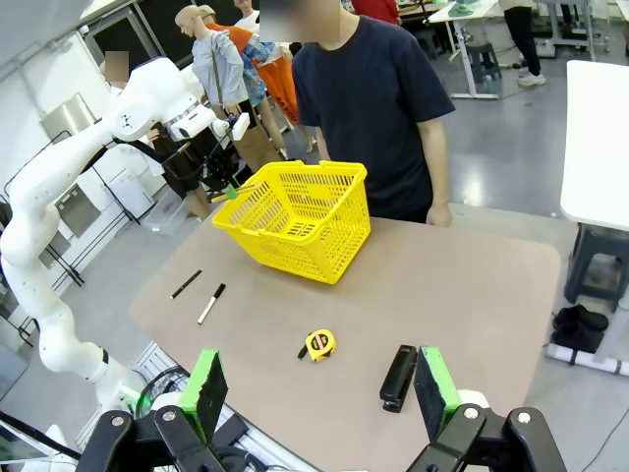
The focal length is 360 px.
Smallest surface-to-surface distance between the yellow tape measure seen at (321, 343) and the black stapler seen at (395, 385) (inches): 5.5 inches
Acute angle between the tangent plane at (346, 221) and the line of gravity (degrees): 8°
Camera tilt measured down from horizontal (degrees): 37°
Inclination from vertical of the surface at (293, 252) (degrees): 8°
